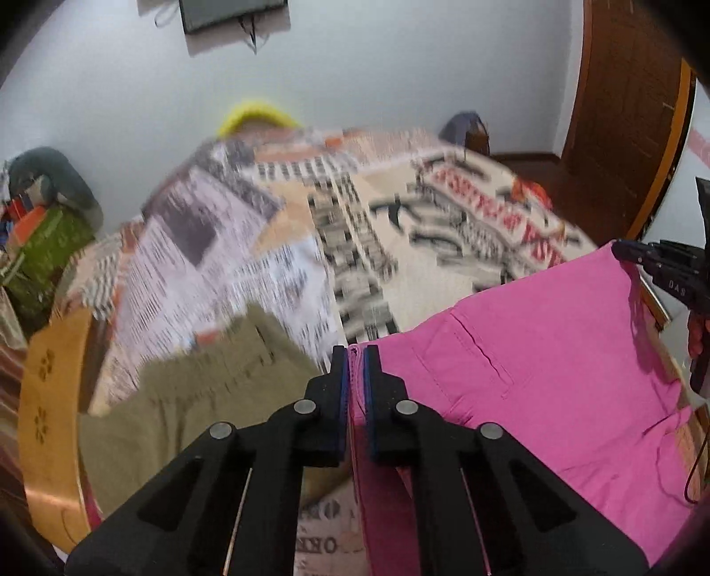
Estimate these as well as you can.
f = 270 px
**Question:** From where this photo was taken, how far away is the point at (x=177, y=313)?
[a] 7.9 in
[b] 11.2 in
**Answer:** [b]

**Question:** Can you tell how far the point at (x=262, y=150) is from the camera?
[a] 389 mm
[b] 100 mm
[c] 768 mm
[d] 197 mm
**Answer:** [a]

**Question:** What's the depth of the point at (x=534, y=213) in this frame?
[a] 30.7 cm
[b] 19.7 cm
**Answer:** [a]

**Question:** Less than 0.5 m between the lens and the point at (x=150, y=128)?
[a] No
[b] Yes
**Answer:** [a]

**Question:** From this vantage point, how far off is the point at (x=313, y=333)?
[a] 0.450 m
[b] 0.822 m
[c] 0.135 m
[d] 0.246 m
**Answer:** [d]

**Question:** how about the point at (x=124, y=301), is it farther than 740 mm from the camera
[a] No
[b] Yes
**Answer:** [a]

